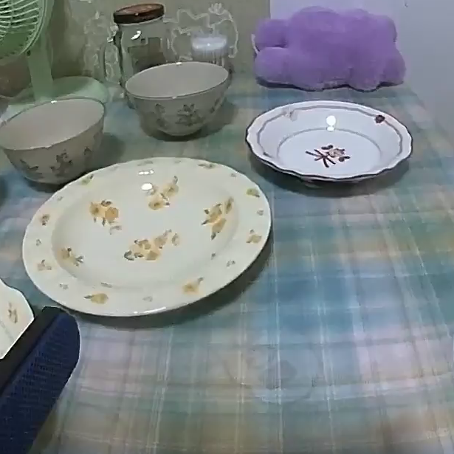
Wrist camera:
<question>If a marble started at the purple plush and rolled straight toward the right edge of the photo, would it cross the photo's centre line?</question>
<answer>No</answer>
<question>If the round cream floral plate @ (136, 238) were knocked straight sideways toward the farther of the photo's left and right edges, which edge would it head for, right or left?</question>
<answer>Right</answer>
